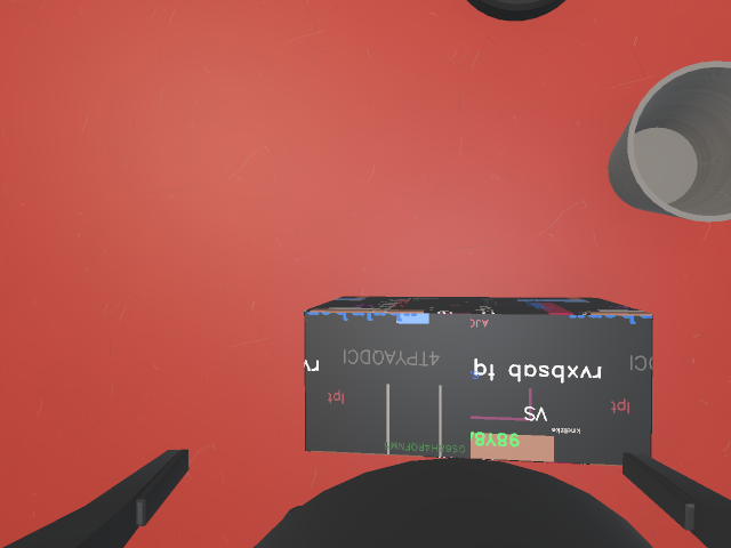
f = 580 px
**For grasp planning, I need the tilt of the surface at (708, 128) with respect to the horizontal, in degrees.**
Roughly 82 deg.

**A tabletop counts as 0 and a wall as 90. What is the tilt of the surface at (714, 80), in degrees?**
Roughly 82 deg.

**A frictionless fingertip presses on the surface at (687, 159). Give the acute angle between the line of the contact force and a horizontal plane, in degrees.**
Roughly 90 deg.

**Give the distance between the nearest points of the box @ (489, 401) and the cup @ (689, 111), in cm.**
Roughly 5 centimeters.

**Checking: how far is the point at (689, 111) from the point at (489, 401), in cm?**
Roughly 21 centimeters.

